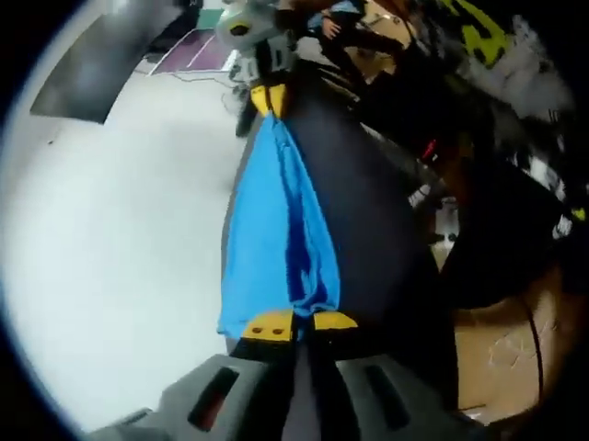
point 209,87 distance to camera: 137.1 centimetres
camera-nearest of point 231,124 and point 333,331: Point 333,331
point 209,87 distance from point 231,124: 67.1 centimetres
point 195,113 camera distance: 110.6 centimetres
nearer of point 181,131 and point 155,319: Point 155,319
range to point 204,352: 51.4 centimetres
